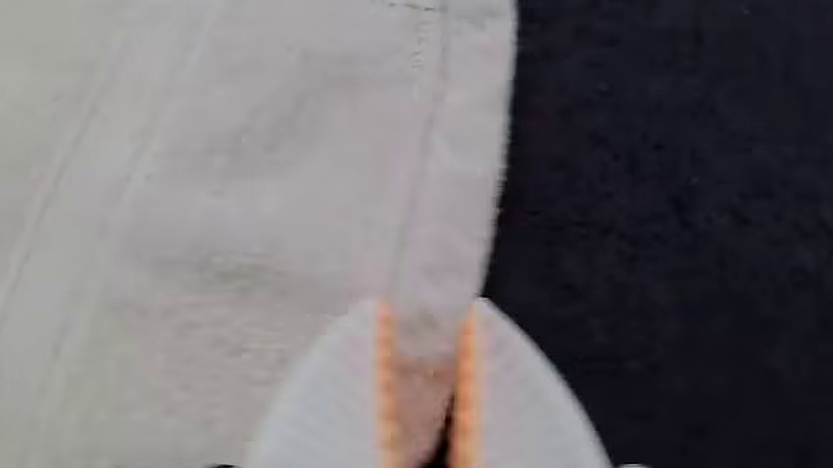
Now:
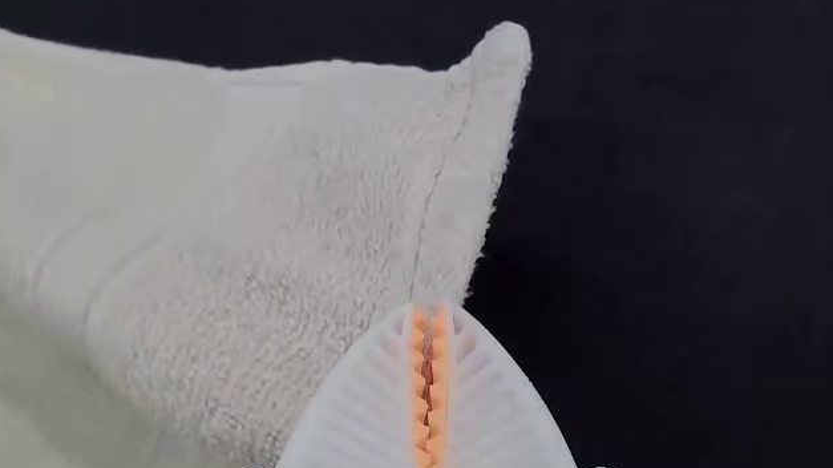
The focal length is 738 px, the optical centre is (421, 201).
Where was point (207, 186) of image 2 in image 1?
out of view
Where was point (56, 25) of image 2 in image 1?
out of view
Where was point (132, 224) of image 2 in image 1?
out of view
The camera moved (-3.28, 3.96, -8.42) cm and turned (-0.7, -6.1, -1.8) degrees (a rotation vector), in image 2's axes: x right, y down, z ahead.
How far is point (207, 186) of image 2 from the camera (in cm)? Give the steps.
In image 1: out of view, so can't triangulate
Depth by eye ≈ 21.5 cm
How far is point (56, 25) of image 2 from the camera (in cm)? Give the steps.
In image 1: out of view, so can't triangulate
Depth by eye ≈ 29.2 cm
